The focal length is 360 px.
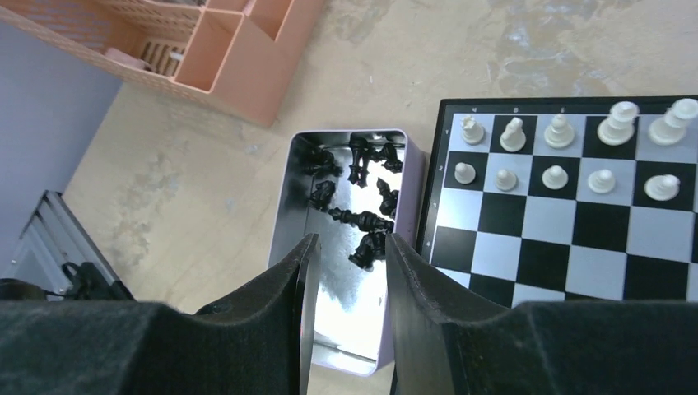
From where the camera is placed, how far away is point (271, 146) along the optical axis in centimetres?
40.4

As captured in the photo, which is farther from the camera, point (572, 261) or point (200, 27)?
point (200, 27)

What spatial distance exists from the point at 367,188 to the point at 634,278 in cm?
20.9

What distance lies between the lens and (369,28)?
37.7cm

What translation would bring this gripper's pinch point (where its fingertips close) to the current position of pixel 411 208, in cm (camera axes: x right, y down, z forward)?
(4.6, -1.1, 14.1)

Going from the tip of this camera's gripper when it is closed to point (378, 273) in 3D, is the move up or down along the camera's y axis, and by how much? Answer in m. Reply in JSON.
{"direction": "down", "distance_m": 0.047}

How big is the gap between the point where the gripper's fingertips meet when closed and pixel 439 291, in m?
0.069

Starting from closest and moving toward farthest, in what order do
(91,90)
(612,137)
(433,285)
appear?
(433,285)
(612,137)
(91,90)

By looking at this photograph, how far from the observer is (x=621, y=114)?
211 mm

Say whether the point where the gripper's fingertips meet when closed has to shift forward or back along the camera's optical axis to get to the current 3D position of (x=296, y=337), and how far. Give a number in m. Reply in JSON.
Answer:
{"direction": "back", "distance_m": 0.064}

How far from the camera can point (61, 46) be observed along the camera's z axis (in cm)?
45.2

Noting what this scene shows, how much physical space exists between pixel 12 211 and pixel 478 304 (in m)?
0.772

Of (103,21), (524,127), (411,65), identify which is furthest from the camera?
(103,21)

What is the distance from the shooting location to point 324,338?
32.8 cm

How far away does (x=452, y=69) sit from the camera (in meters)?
0.326

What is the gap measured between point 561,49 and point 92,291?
613mm

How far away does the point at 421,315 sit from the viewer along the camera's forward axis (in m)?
0.068

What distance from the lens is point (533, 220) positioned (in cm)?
25.7

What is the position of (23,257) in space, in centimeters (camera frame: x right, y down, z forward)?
(-56.2, 9.2, 59.7)

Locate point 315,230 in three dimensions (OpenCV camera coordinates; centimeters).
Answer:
(-4.0, 2.7, 35.4)

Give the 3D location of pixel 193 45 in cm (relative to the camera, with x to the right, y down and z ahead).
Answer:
(-16.7, -16.2, 36.4)

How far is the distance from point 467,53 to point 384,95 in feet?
0.277

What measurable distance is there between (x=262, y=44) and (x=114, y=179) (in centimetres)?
34.2

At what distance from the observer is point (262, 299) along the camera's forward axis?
0.079 m

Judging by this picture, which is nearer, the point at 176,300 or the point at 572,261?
the point at 572,261

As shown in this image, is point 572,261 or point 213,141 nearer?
point 572,261

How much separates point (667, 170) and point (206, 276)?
43.0cm
